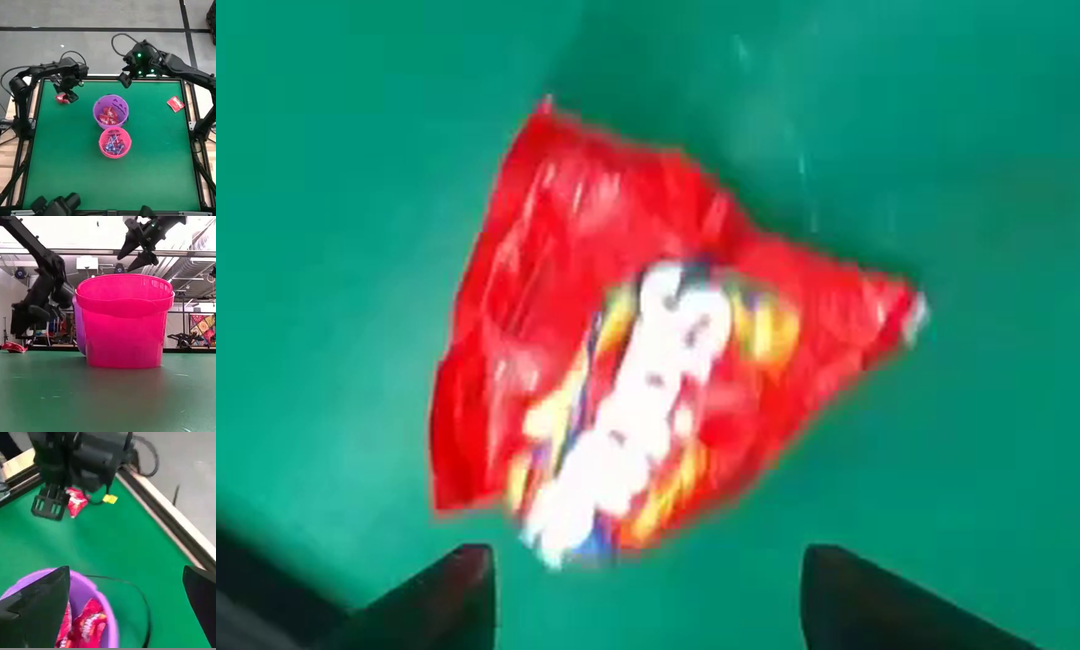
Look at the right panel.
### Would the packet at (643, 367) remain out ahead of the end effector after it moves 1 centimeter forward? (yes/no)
Yes

